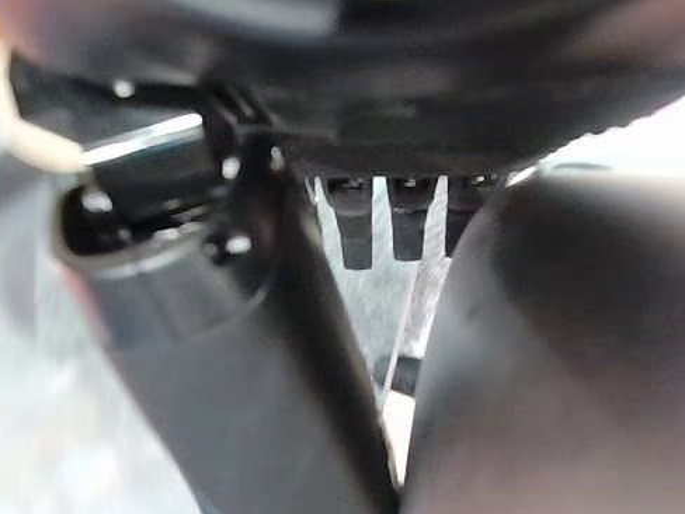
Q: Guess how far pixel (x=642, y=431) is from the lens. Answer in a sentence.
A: The camera is separated from pixel (x=642, y=431) by 5.4 cm.
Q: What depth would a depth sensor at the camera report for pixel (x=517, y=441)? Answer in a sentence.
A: From where the picture was taken, pixel (x=517, y=441) is about 6.3 cm away.
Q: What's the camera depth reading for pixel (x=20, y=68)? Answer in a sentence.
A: Looking through the camera, pixel (x=20, y=68) is about 5.5 cm away.
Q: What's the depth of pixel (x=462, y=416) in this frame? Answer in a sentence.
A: The estimated depth of pixel (x=462, y=416) from the camera is 7.5 cm.
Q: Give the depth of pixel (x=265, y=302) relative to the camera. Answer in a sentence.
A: Pixel (x=265, y=302) has a depth from the camera of 6.0 cm.
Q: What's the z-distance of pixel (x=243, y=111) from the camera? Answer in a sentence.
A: The depth of pixel (x=243, y=111) is 5.8 cm.
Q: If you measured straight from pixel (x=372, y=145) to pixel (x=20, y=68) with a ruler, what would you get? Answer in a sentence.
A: The Euclidean distance from pixel (x=372, y=145) to pixel (x=20, y=68) measures 4.5 cm.
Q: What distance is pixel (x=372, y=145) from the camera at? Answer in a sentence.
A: The range from the camera to pixel (x=372, y=145) is 6.4 cm.
